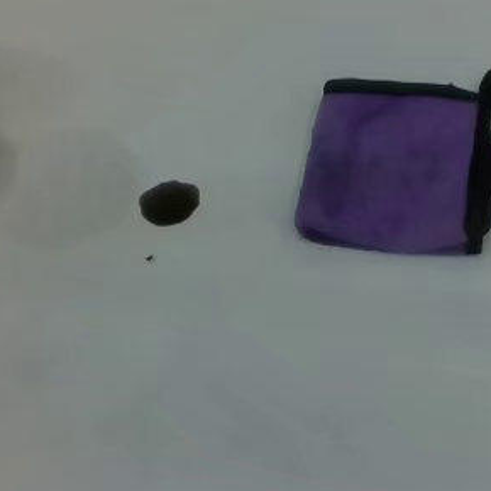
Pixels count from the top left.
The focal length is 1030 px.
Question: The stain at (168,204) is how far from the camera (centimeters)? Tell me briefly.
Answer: The distance from the camera to the stain at (168,204) is 60.9 centimeters.

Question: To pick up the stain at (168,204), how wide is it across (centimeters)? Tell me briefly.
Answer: The true width of the stain at (168,204) is 3.5 centimeters.

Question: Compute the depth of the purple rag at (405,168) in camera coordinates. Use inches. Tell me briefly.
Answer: From the lens, the purple rag at (405,168) is about 23.6 inches away.

